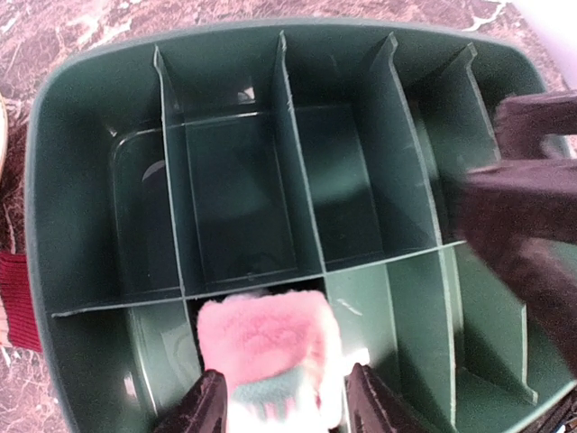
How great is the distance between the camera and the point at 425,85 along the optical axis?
198 mm

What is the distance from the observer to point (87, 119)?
14.8 centimetres

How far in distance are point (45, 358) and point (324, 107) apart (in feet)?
0.722

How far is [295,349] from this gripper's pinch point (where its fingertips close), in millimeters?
18

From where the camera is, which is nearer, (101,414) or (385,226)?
(101,414)

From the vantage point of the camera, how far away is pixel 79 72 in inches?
4.60

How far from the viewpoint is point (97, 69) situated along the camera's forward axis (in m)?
0.122

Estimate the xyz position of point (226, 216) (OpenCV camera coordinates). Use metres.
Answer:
(-0.034, -0.001, 0.193)

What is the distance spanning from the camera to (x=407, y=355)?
0.180 metres

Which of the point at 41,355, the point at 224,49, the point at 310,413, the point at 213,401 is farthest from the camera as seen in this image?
the point at 41,355

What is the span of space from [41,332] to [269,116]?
183 mm

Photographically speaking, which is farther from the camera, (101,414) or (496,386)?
(496,386)

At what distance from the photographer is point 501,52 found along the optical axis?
5.91 inches

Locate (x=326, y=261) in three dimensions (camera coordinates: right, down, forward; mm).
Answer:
(29, 28, 196)

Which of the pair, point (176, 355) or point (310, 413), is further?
point (176, 355)

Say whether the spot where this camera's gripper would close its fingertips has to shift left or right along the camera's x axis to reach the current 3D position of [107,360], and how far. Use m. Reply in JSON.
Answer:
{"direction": "left", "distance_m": 0.096}

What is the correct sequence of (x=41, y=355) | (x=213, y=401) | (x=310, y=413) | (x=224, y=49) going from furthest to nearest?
(x=41, y=355) > (x=224, y=49) > (x=310, y=413) > (x=213, y=401)

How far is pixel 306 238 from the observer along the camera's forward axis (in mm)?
149

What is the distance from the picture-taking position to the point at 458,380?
18.4cm

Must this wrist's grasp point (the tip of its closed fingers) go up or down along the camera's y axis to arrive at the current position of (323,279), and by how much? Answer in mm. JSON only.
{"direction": "up", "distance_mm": 26}

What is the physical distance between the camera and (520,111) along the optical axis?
0.061 meters

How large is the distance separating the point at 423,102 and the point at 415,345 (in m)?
0.176

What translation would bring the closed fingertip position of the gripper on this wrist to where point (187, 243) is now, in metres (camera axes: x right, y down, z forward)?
(-0.049, -0.039, 0.061)

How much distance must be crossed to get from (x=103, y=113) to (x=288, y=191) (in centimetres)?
12.2

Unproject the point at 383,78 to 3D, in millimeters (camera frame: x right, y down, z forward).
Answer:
(58, -78, 157)

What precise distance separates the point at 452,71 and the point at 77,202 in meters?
0.239

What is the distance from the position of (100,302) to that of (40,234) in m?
0.057
